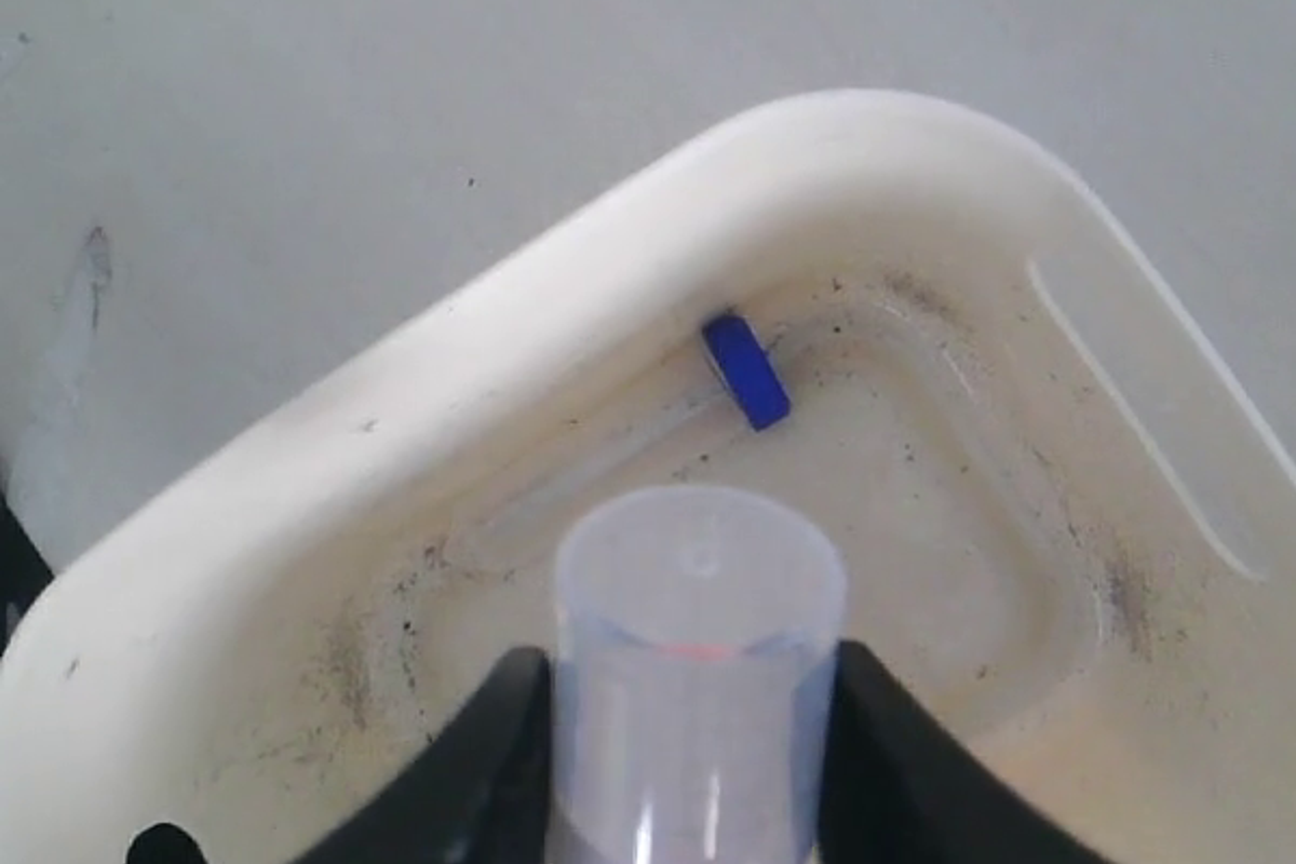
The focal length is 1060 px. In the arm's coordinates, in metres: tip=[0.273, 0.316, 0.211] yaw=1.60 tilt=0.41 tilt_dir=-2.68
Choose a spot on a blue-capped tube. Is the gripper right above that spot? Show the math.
Blue-capped tube: at (739, 372)
Going straight down, the gripper lands at: (683, 723)
Gap right in the image ≈ -0.016 m (measured parallel to the ground, though from here the point appears right of the landing spot)
Gap up in the image ≈ 0.055 m
Image right, in the arm's axes = (cos(yaw), sin(yaw)) = (cos(1.60), sin(1.60)) = (-0.029, 1.000)
Image up, in the arm's axes = (-sin(yaw), cos(yaw)) = (-1.000, -0.029)
Move = gap right × image right + gap up × image up = -0.016 × (-0.029, 1.000) + 0.055 × (-1.000, -0.029) = (-0.055, -0.018) m
Target = tip + move = (0.273, 0.316) + (-0.055, -0.018) = (0.218, 0.298) m
Length of the move = √((-0.055)² + (-0.018)²) = 0.058 m
Lined up (within 0.02 m)? 0.058 ≥ 0.02, so no
